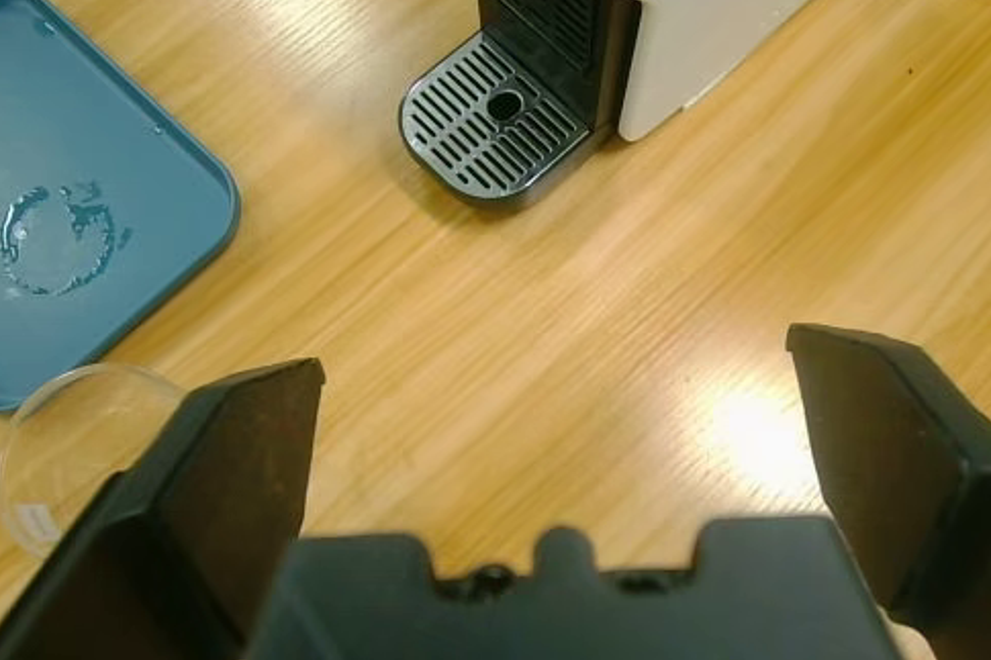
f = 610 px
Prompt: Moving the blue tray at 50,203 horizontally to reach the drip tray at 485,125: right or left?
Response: right

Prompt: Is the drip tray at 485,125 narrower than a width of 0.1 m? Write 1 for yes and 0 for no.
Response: 1

